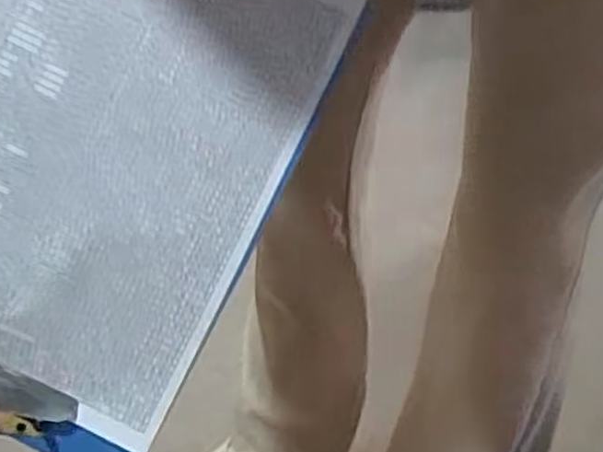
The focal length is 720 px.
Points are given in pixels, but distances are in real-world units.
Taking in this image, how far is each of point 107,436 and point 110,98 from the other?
19.0 centimetres

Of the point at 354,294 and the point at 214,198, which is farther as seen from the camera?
the point at 354,294

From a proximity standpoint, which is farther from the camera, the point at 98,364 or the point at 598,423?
the point at 598,423

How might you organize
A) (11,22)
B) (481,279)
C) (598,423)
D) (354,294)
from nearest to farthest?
(11,22) → (481,279) → (354,294) → (598,423)

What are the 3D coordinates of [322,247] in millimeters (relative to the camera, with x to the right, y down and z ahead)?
(19, 19, 679)

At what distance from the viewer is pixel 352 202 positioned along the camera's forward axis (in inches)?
26.36

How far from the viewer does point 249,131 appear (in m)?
0.402

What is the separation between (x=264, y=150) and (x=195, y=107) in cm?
4.6

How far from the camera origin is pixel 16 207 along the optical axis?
1.271ft

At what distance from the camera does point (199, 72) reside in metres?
0.397

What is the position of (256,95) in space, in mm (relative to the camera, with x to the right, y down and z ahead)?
(-25, -73, 401)

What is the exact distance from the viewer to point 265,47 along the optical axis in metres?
0.400

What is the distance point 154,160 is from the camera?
0.395m

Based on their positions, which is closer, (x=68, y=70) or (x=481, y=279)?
(x=68, y=70)

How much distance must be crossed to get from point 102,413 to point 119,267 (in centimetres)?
8.3

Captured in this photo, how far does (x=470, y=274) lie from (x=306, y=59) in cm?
23.7

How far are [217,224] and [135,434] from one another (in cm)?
12.6

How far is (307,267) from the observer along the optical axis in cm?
69.2

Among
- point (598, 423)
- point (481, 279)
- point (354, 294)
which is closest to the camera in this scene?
point (481, 279)

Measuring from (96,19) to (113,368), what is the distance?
19.5cm

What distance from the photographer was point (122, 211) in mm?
393

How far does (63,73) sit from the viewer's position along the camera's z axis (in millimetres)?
387

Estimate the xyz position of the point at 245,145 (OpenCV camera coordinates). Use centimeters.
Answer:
(-3.2, -4.5, 40.2)
